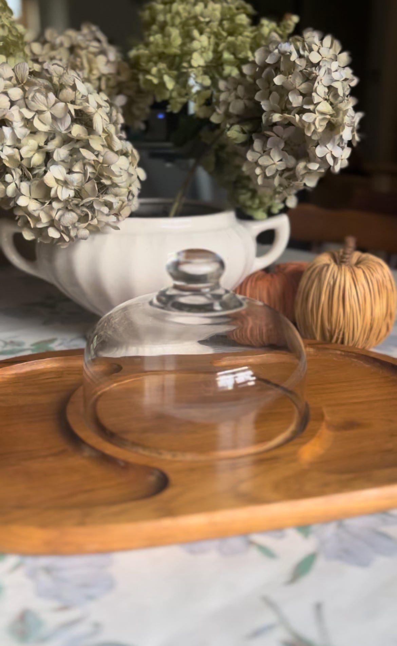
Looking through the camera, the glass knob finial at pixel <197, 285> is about 62.7 cm away.
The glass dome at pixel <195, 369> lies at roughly 59.6 cm from the camera.
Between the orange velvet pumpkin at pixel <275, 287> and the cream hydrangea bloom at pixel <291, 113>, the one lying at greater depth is the orange velvet pumpkin.
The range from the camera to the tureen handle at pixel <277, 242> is 81.0 cm.
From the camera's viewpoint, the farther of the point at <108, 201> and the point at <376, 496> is the point at <108, 201>.
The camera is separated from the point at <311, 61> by 66.1 cm.
